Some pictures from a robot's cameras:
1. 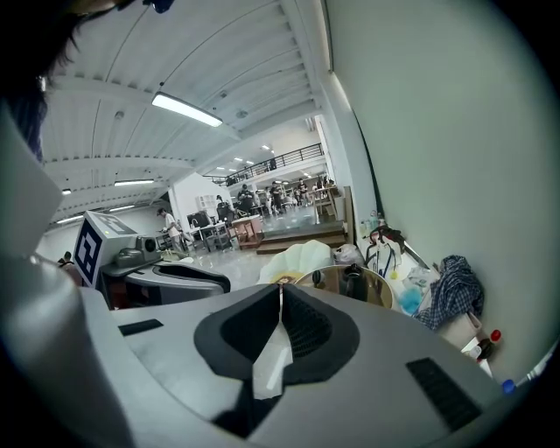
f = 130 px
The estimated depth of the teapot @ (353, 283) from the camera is 0.49m.
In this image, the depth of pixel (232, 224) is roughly 3.22m.
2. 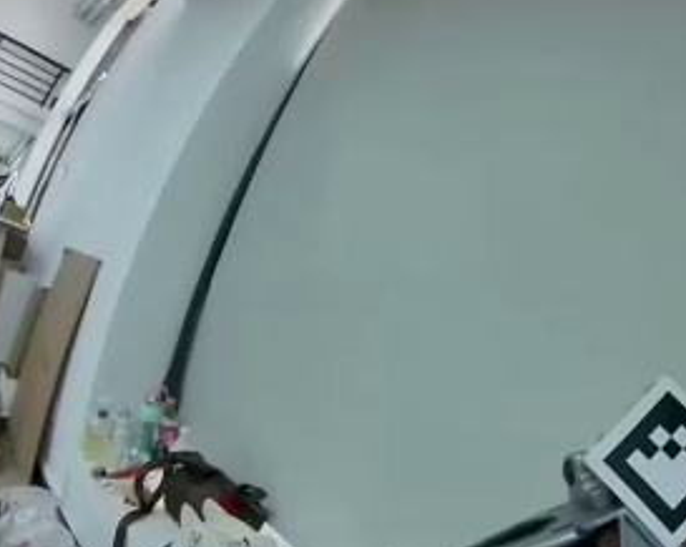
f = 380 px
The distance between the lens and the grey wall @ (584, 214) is 0.65m.
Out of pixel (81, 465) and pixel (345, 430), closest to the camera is pixel (345, 430).
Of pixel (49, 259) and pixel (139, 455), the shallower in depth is pixel (139, 455).
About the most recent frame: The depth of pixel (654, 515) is 0.12m.
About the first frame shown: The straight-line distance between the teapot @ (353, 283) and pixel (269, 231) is 3.02m.
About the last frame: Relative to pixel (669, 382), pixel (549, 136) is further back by 0.61m.
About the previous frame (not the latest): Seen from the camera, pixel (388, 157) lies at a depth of 0.82m.
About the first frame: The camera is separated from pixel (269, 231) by 3.44m.
